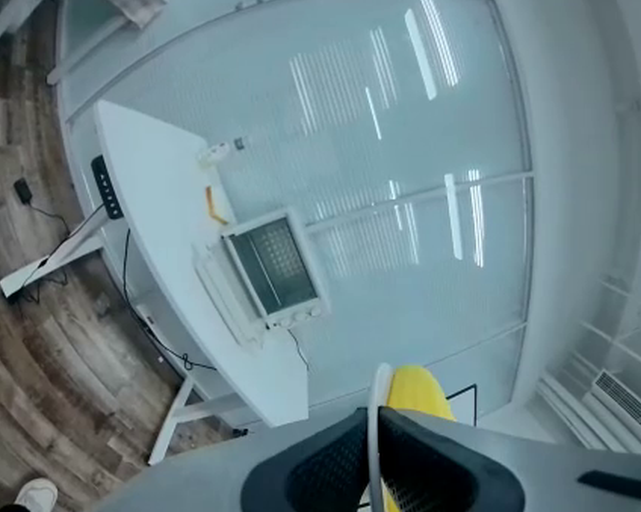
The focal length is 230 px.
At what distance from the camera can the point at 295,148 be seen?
3.453ft

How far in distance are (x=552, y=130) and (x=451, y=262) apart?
1164 millimetres

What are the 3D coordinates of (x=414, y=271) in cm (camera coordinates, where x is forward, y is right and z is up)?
(121.8, 53.2, -7.7)

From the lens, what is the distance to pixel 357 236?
1.16 meters

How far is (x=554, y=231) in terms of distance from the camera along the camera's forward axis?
1136 millimetres

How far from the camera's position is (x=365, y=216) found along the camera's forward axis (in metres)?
1.14

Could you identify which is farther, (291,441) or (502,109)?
(502,109)

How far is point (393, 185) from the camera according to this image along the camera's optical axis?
3.596 ft

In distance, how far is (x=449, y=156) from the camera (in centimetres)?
105.6

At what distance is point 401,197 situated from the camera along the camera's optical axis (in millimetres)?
1110

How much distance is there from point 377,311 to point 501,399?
1.94m

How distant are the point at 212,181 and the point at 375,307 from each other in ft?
3.44

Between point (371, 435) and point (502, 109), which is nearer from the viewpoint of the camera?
point (371, 435)

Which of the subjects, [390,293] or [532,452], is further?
[390,293]

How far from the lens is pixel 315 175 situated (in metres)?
1.08

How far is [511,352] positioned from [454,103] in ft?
6.47

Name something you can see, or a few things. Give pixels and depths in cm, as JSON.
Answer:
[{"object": "corn", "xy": [418, 396], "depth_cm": 10.8}, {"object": "plate", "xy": [372, 446], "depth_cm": 7.8}]

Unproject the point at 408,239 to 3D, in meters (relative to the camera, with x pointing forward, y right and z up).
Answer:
(1.170, 0.469, 0.099)
